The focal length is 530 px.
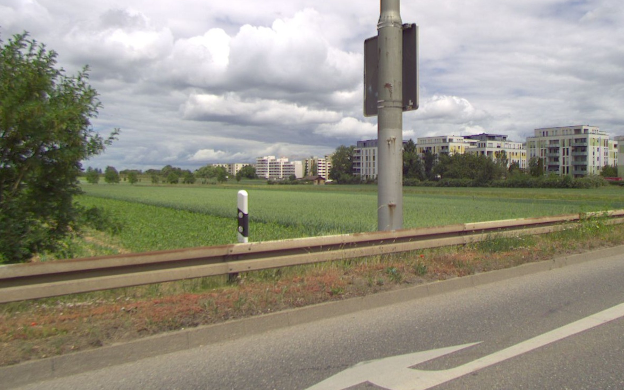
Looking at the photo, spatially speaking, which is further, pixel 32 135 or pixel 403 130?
pixel 403 130

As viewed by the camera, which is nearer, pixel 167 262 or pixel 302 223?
pixel 167 262

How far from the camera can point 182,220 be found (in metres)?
29.7

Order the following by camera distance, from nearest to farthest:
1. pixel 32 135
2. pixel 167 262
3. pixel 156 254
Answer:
pixel 32 135 → pixel 167 262 → pixel 156 254

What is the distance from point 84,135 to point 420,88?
459 centimetres

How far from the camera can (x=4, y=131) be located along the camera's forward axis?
5070 mm

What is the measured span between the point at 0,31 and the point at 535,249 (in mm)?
7328

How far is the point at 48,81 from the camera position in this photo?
17.4 ft

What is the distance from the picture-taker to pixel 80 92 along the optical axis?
5252mm

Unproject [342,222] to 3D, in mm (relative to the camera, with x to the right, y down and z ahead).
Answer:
(1388, 1163, 23313)

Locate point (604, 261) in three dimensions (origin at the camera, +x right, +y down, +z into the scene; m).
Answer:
(4.82, 1.06, 8.42)

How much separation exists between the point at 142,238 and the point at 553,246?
16.2m

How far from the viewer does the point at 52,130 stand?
4.77 m

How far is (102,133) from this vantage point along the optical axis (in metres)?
5.44

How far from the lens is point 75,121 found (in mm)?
5119

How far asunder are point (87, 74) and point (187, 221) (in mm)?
23448

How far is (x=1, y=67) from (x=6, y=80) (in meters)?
0.38

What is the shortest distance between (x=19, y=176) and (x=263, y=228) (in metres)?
20.6

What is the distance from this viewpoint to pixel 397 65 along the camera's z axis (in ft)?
24.9

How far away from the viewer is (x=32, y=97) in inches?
183

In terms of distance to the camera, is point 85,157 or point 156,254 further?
point 156,254

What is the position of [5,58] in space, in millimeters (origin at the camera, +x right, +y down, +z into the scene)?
(-2522, -1092, 4504)

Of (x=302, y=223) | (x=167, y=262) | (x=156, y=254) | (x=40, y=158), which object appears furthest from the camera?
(x=302, y=223)
